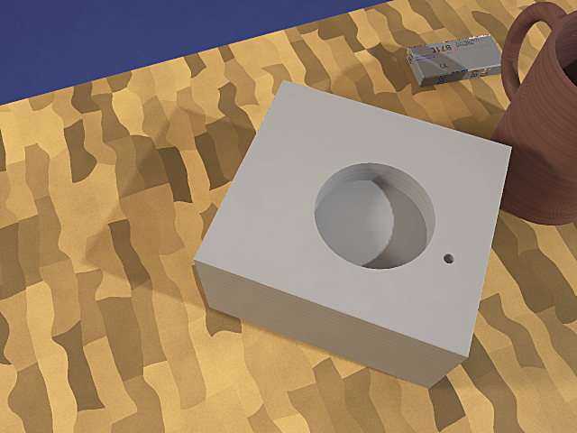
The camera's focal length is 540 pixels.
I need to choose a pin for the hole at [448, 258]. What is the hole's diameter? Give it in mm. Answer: 5
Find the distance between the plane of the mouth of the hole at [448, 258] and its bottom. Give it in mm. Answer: 3
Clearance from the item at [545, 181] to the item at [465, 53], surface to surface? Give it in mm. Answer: 25
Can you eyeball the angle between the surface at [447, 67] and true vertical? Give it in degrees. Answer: 90
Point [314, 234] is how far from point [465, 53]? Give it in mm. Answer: 204
